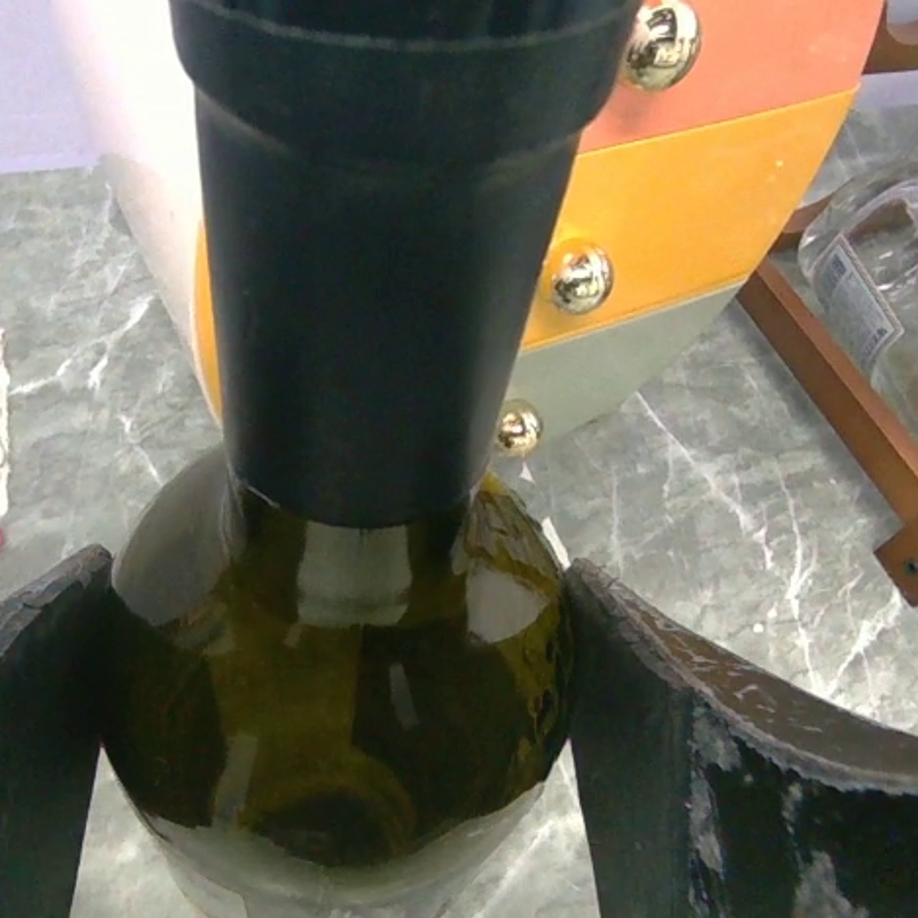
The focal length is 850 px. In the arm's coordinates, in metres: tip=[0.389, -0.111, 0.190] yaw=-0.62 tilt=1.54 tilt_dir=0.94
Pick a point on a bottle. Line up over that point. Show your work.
Bottle: pixel (339, 693)
Spot straight below the gripper: (308, 833)
Gap right in the picture: about -0.002 m
Gap up in the picture: about -0.033 m (as if seen from straight overhead; perspective puts the point's pixel above the landing spot)
Picture right, in the arm's axes = (cos(yaw), sin(yaw)) = (cos(-0.62), sin(-0.62)) = (0.814, -0.581)
Picture up, in the arm's axes = (-sin(yaw), cos(yaw)) = (0.581, 0.814)
Move = gap right * picture right + gap up * picture up = -0.002 * (0.814, -0.581) + (-0.033) * (0.581, 0.814) = (-0.021, -0.026) m
Target = tip + move = (0.389, -0.111) + (-0.021, -0.026) = (0.368, -0.137) m
Distance to move = sqrt((-0.021)^2 + (-0.026)^2) = 0.033 m
Lined up already (within 0.02 m)? 0.033 >= 0.02, so no
